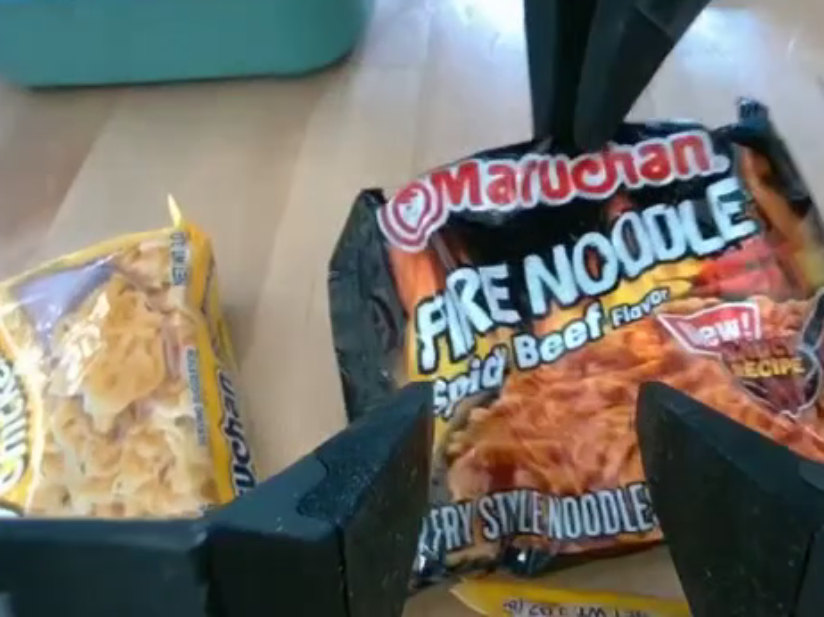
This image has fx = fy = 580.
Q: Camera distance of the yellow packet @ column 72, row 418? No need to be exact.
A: 139 millimeters
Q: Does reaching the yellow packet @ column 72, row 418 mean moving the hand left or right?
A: left
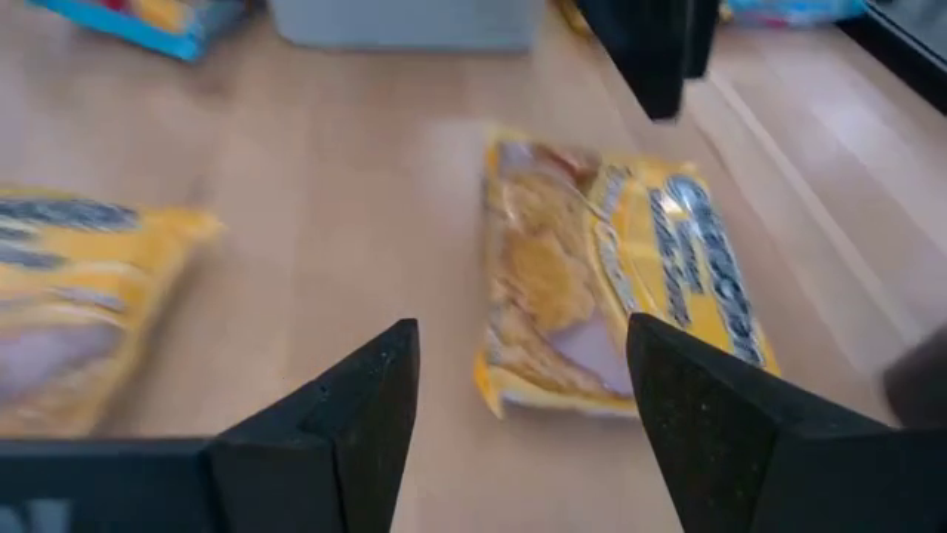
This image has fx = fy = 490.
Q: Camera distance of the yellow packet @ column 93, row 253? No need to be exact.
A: 172 millimeters
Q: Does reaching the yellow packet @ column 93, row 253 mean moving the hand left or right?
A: left
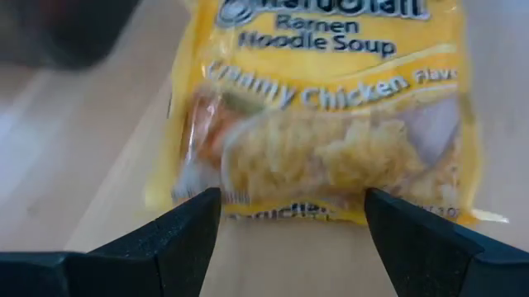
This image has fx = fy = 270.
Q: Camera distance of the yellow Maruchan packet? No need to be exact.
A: 114 millimeters
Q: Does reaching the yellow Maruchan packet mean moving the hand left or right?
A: right
